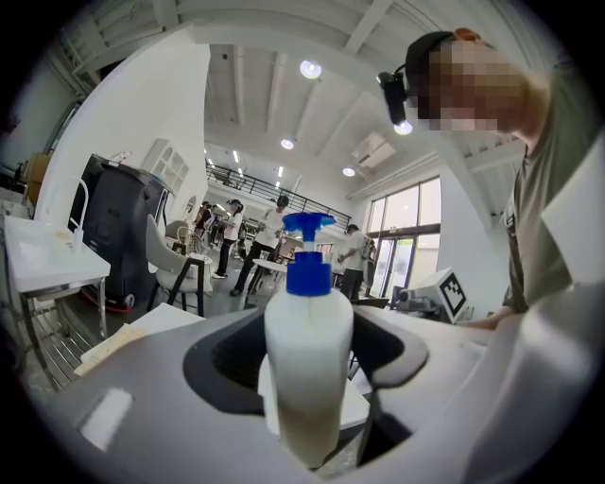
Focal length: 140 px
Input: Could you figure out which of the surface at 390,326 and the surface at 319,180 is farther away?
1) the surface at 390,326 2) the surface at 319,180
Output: 2
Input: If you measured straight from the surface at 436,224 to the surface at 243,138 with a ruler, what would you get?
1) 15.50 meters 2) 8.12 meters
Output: 2
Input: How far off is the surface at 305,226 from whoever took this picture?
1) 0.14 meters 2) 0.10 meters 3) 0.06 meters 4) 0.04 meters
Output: 2
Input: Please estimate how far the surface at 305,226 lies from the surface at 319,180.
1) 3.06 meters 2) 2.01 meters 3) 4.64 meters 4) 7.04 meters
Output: 4
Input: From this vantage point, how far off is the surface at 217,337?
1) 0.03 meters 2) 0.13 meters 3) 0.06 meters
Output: 3
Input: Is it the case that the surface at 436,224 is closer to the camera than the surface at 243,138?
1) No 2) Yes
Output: 2
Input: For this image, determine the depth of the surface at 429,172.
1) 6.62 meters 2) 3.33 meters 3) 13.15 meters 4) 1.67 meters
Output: 2
